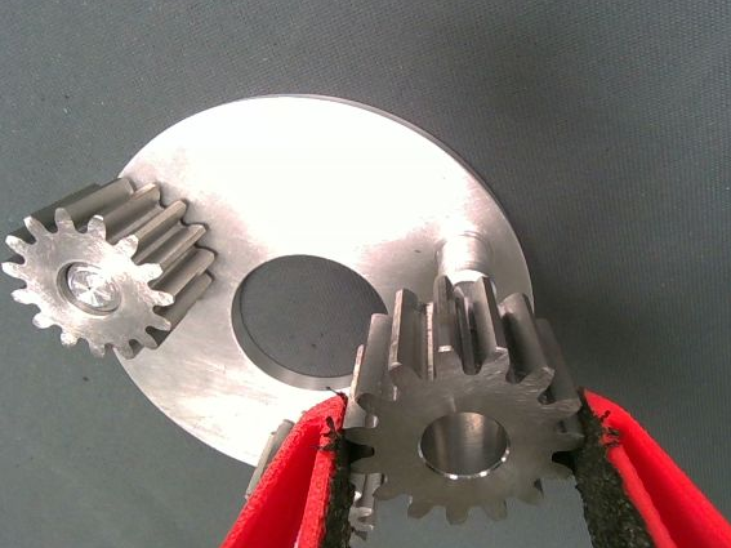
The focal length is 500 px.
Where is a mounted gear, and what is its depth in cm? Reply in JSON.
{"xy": [110, 263], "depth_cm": 11.8}
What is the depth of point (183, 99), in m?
0.133
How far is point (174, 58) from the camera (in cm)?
12.9
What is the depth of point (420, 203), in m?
0.136
